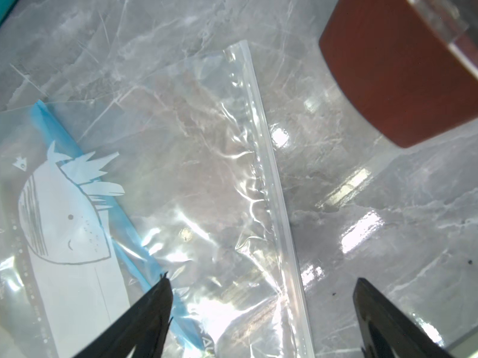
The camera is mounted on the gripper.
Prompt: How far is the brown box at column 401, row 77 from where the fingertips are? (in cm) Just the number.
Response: 11.5

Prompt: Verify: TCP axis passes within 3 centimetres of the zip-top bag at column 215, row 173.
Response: nope

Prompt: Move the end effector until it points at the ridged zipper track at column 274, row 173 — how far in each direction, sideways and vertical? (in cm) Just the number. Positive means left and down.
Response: [-0.7, -2.1]

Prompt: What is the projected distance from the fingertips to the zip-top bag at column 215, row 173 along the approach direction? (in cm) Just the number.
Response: 8.0

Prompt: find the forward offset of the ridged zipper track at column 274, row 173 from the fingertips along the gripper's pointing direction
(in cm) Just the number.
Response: 7.4

